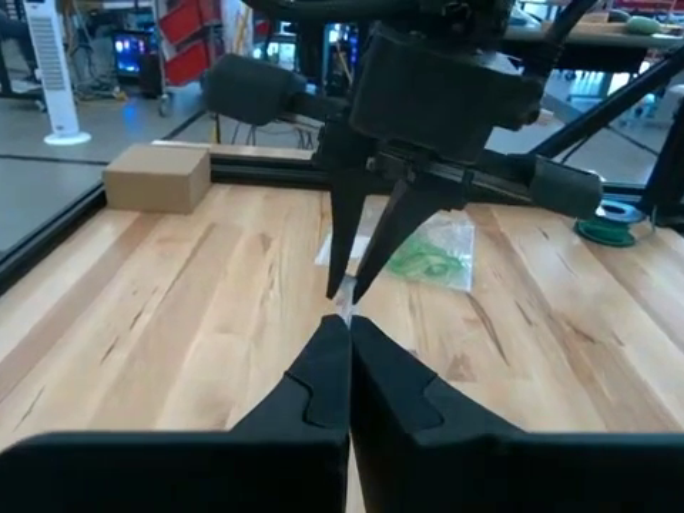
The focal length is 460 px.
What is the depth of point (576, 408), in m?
0.321
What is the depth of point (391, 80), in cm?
17.9
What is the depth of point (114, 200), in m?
0.560
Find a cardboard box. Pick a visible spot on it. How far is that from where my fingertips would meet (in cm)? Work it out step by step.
Where the fingertips would meet: pixel (348, 341), depth ≈ 11.0 cm
Cardboard box: pixel (157, 175), depth ≈ 54.4 cm
Forward = object depth − fingertip depth = 54.4 − 11.0 = 43.4 cm
Right of the fingertips ≈ -18.5 cm
Down from the fingertips ≈ -11.9 cm
Distance = √(forward² + right² + down²) = √(43.4² + (-18.5)² + (-11.9)²) = 48.7 cm
